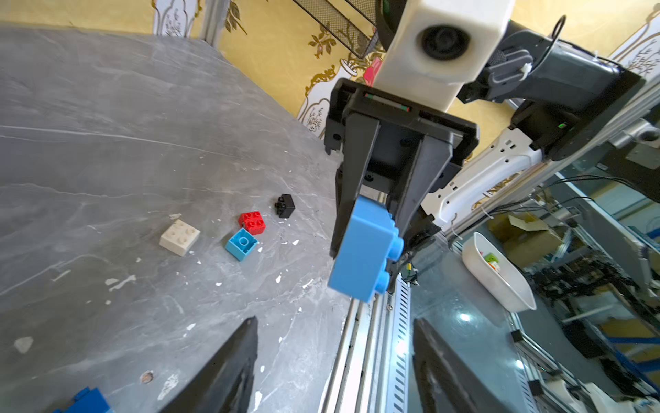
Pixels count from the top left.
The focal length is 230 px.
Input: Are the gripper's fingertips right or left of the blue square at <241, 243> from this viewpoint?
Output: Right.
Input: Quick one: is the gripper right or left of the white brick at <177, 238> in the frame?
Output: Right.
